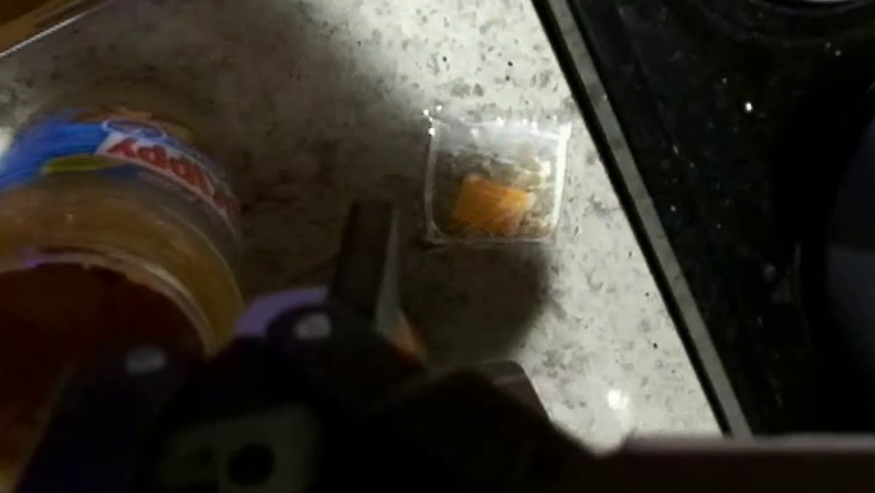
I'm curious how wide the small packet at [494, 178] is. 7.1 cm
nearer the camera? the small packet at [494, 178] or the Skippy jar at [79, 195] the Skippy jar
